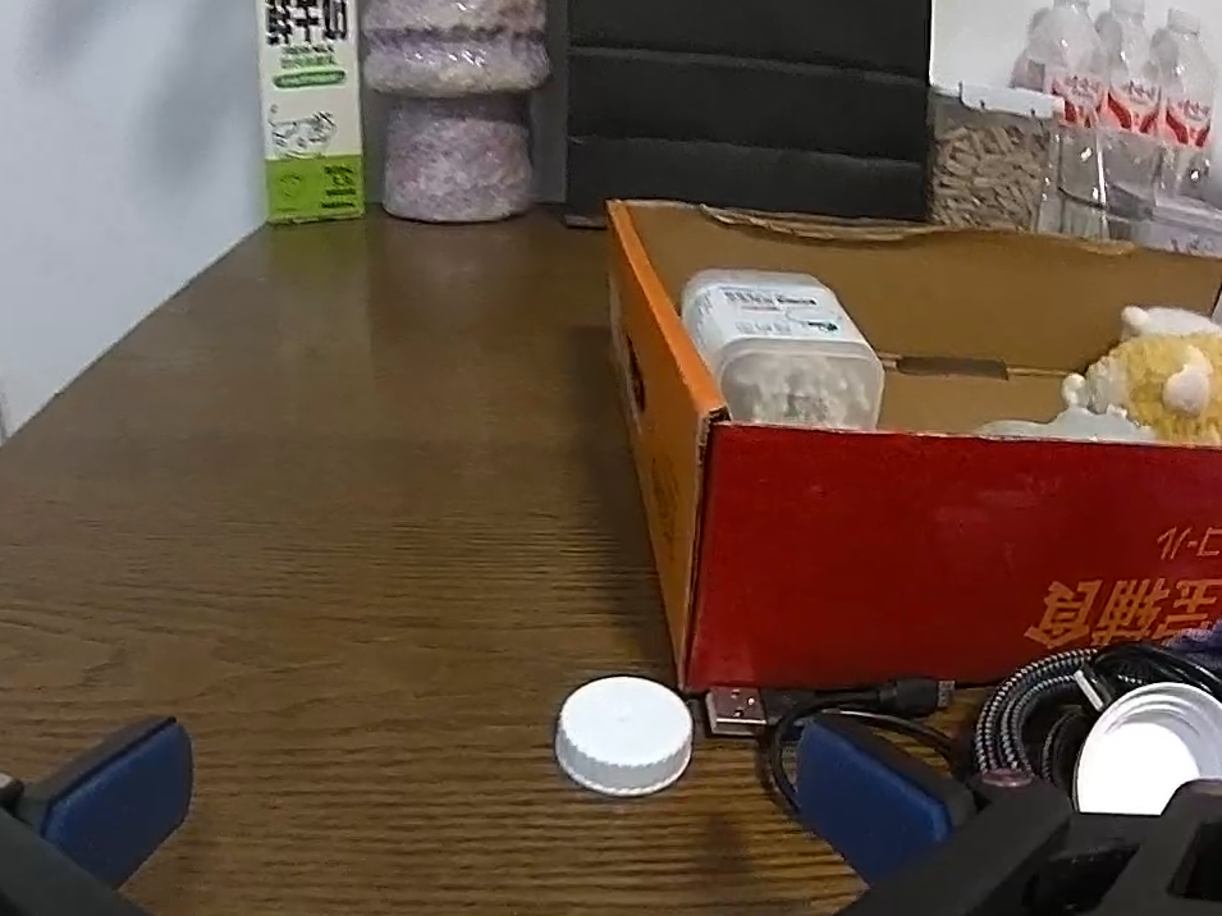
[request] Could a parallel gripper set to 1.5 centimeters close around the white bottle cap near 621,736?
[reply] Nope
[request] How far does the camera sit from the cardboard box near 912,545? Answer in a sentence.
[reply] The depth is 19.4 centimeters.
